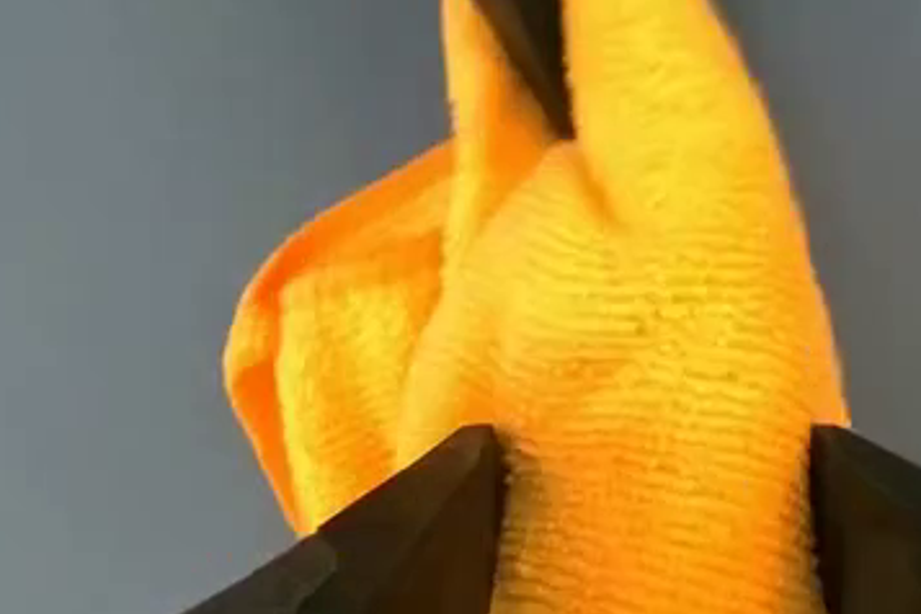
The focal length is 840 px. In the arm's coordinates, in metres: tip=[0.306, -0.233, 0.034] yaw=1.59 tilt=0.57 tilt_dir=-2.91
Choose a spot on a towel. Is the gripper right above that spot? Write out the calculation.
Towel: pixel (615, 390)
Going straight down, the gripper lands at: (646, 468)
Offset right in the picture: about -0.003 m
Offset up in the picture: about 0.010 m
Picture right, in the arm's axes = (cos(yaw), sin(yaw)) = (cos(1.59), sin(1.59)) = (-0.019, 1.000)
Picture up, in the arm's axes = (-sin(yaw), cos(yaw)) = (-1.000, -0.019)
Move = offset right * picture right + offset up * picture up = -0.003 * (-0.019, 1.000) + 0.010 * (-1.000, -0.019) = (-0.010, -0.003) m
Target = tip + move = (0.306, -0.233) + (-0.010, -0.003) = (0.296, -0.236) m
Distance to move = sqrt((-0.010)^2 + (-0.003)^2) = 0.010 m
Lined up (within 0.02 m)? 0.010 < 0.02, so yes
